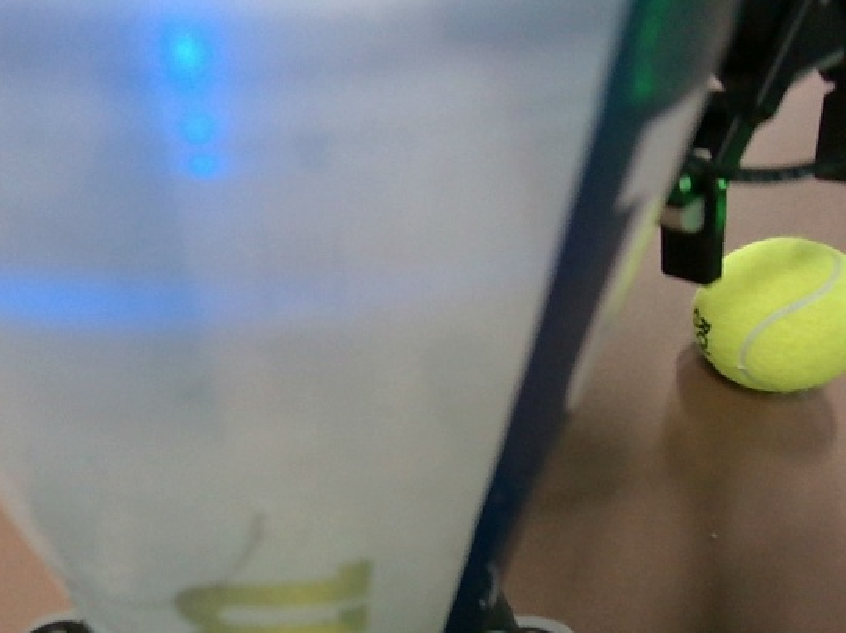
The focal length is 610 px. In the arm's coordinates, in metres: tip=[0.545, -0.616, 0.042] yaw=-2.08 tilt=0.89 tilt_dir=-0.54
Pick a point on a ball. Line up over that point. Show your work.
Ball: at (771, 319)
Going straight down, the gripper lands at: (312, 598)
Error right in the image ≈ 0.185 m
Error up in the image ≈ 0.117 m
Image right, in the arm's axes = (cos(yaw), sin(yaw)) = (cos(-2.08), sin(-2.08)) = (-0.487, -0.873)
Image up, in the arm's axes = (-sin(yaw), cos(yaw)) = (0.873, -0.487)
Move = error right × image right + error up × image up = 0.185 × (-0.487, -0.873) + 0.117 × (0.873, -0.487) = (0.012, -0.218) m
Goal = tip + move = (0.545, -0.616) + (0.012, -0.218) = (0.557, -0.834) m
Distance to move = √(0.012² + (-0.218)²) = 0.218 m
Lined up before moving (within 0.02 m)? 0.218 ≥ 0.02, so no
